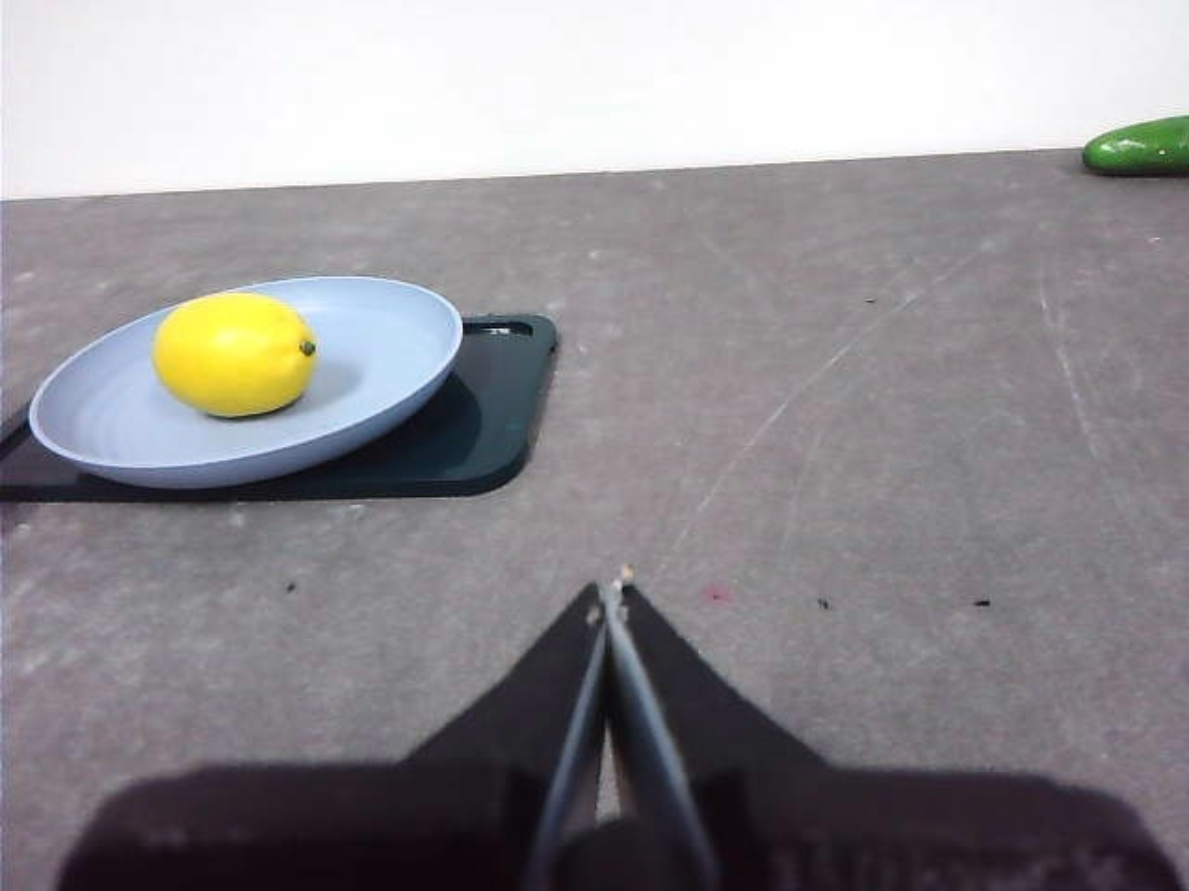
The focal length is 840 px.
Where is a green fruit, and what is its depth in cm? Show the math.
Location: (1154, 147)
Edges: (1136, 125), (1136, 173)
Size in pixels = 173 - 125 = 48 px
Actual size ≈ 3.5 cm
Depth = focal length × actual size / size in pixels = 840 × 3.5 / 48 = 61.2 cm
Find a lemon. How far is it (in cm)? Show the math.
Location: (233, 353)
Edges: (234, 292), (234, 416)
Size in pixels = 416 - 292 = 124 px
Actual size ≈ 5.8 cm
Depth = focal length × actual size / size in pixels = 840 × 5.8 / 124 = 39.3 cm
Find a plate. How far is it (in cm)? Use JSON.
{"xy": [391, 335], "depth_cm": 45.8}
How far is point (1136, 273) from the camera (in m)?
0.490
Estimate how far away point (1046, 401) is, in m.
0.386
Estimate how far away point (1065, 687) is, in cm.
25.7
